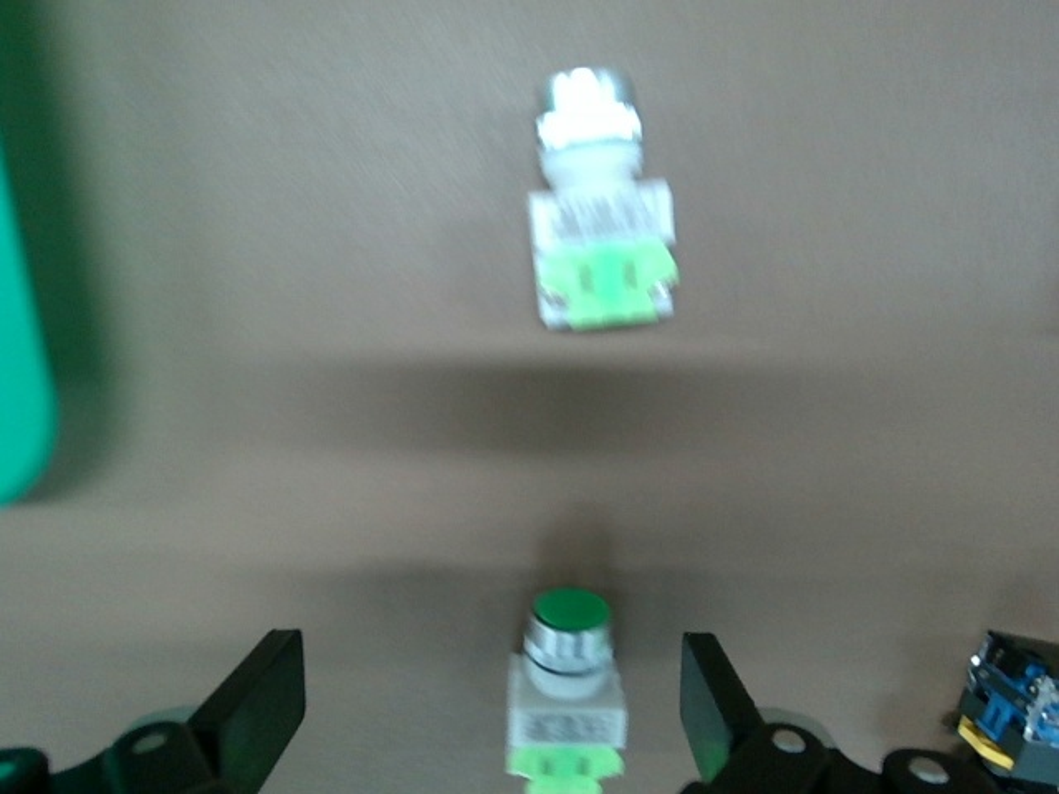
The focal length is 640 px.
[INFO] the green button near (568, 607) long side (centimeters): 2.5
